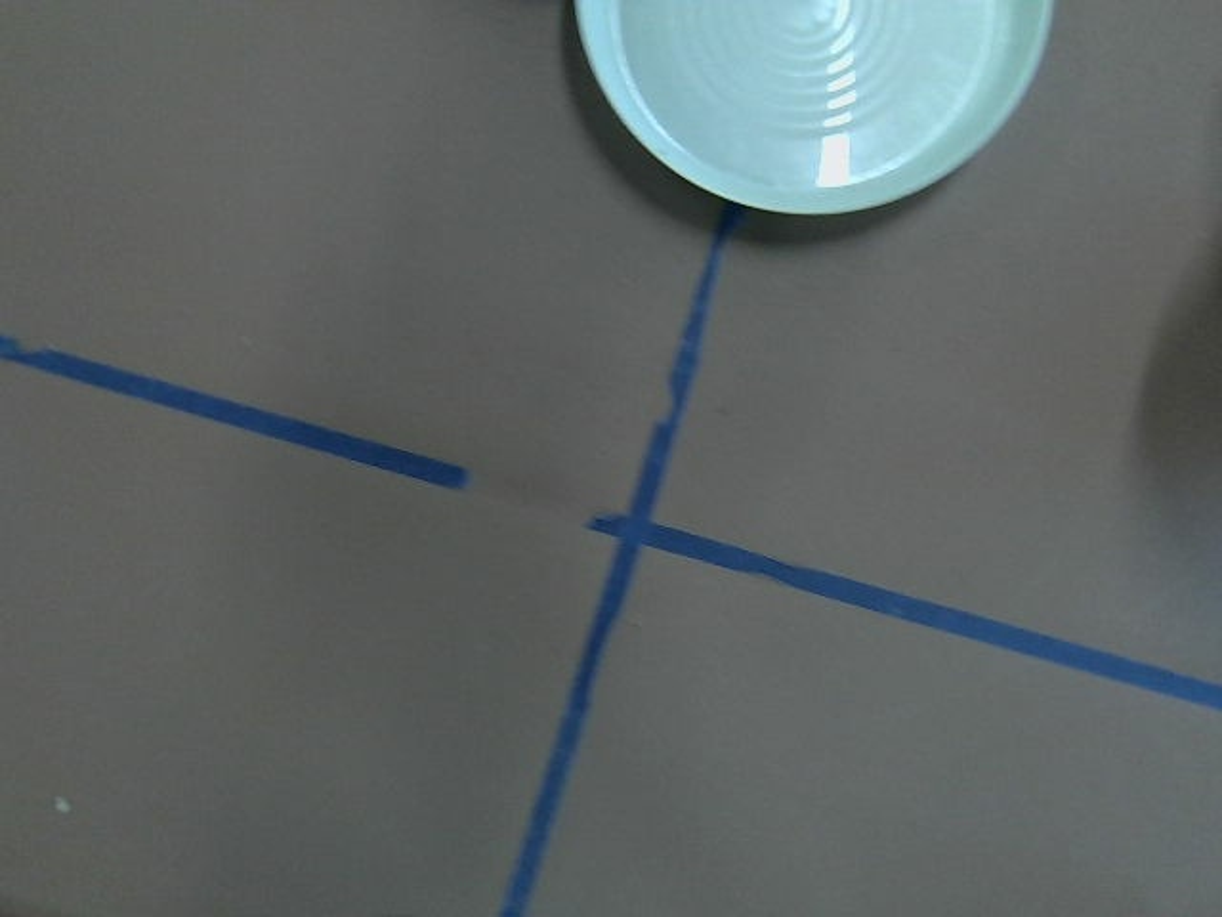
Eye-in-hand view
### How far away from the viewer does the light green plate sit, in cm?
36.0cm

